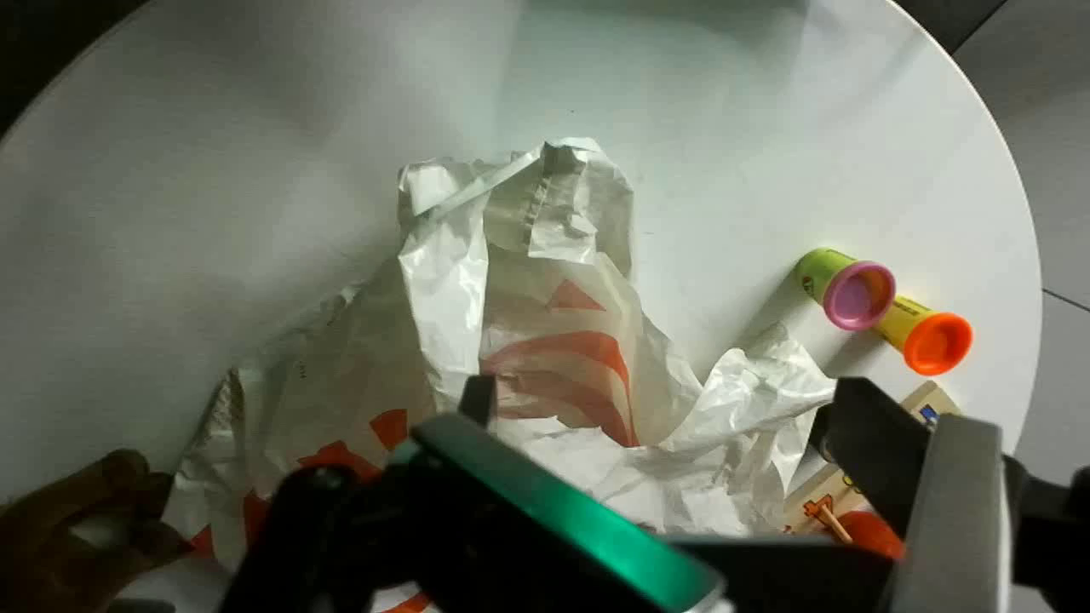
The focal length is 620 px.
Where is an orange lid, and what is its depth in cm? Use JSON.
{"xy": [940, 337], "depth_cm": 51.2}
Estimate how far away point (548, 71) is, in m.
0.404
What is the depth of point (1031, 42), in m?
1.374
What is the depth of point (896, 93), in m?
0.440
